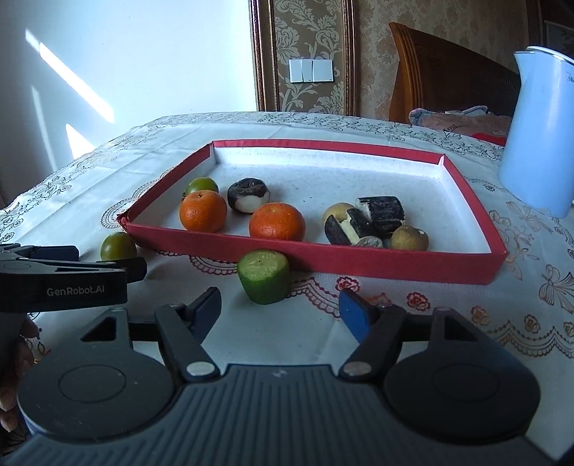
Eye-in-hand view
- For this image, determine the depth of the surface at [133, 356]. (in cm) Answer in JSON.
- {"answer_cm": 5.5}
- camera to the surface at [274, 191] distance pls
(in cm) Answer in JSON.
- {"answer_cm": 29.5}
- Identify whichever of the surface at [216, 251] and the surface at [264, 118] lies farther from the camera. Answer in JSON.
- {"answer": "surface at [264, 118]"}
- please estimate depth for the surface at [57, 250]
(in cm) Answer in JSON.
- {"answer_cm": 18.0}
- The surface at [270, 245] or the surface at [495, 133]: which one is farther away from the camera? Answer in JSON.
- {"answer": "surface at [495, 133]"}
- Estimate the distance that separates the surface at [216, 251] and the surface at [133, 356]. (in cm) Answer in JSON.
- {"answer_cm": 14.6}
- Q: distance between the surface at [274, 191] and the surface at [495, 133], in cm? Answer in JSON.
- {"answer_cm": 124.8}
